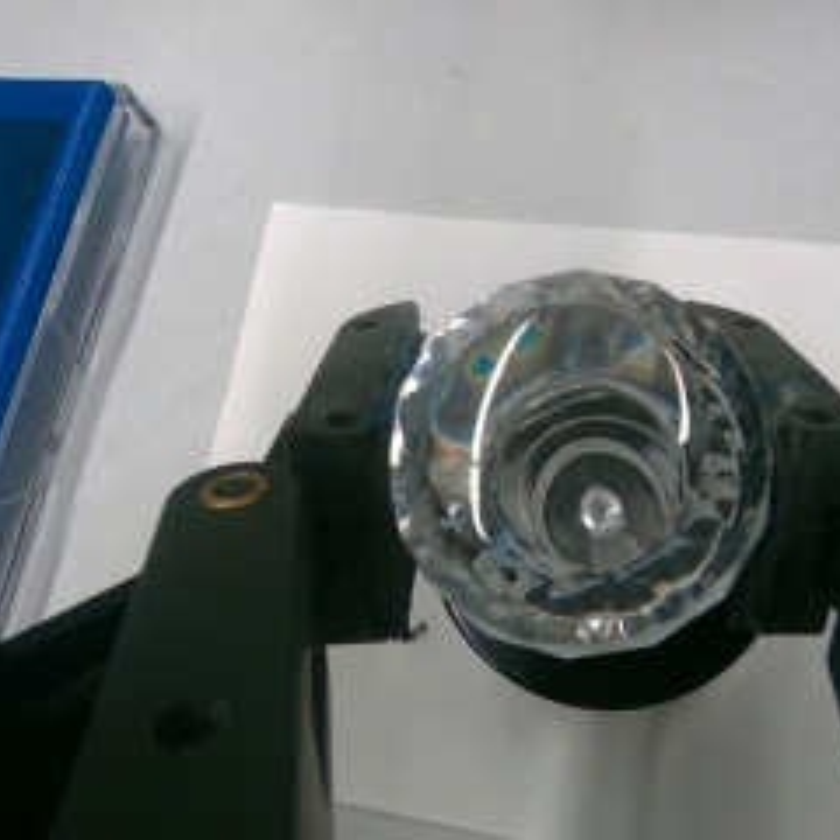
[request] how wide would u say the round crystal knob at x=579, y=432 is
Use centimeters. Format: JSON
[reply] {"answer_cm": 4.1}
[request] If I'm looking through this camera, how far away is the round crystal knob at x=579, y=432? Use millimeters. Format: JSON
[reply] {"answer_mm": 87}
